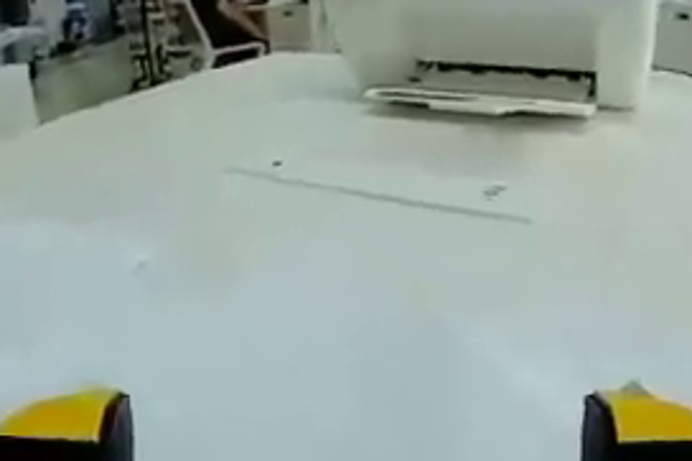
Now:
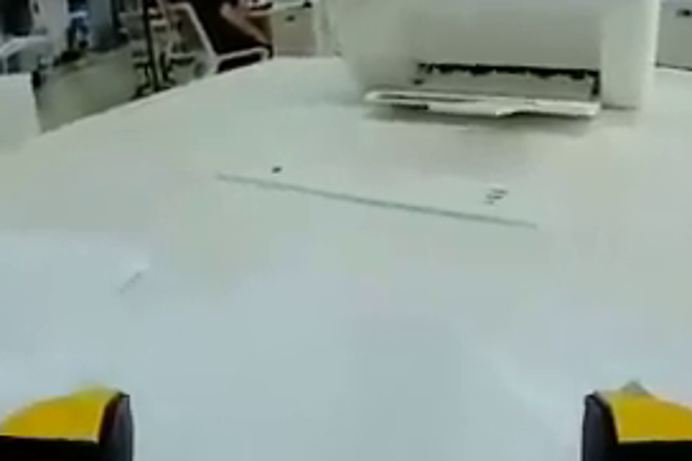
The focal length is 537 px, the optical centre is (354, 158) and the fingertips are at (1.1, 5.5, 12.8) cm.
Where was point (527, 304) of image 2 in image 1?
[526, 298]
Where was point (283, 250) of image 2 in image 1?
[287, 242]
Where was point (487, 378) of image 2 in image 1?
[487, 369]
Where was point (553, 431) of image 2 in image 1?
[551, 425]
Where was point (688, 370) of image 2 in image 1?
[687, 369]
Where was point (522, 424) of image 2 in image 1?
[521, 421]
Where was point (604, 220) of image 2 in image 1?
[600, 218]
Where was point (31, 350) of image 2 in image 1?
[32, 342]
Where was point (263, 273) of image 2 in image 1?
[267, 264]
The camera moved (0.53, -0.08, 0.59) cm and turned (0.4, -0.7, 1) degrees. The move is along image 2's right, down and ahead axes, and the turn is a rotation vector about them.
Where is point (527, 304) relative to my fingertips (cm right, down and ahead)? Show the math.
Same point in image 1: (526, 298)
Lens distortion: too large to triangulate
Estimated depth ≈ 25.4 cm
Right of the camera ≈ 8.7 cm
Down from the camera ≈ 7.4 cm
Offset = (right, down, depth) − fingertips = (8.7, 7.4, 25.4) − (1.1, 5.5, 12.8) = (7.6, 1.9, 12.6) cm
Would the fingertips close on that exact spot? no
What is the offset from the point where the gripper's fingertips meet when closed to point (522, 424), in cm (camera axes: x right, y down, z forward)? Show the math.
Same point in image 1: (521, 421)
Lens distortion: too large to triangulate
Estimated depth ≈ 18.0 cm
Right of the camera ≈ 6.4 cm
Down from the camera ≈ 10.2 cm
Offset = (right, down, depth) − fingertips = (6.4, 10.2, 18.0) − (1.1, 5.5, 12.8) = (5.3, 4.7, 5.2) cm
Would the fingertips close on that exact spot? no
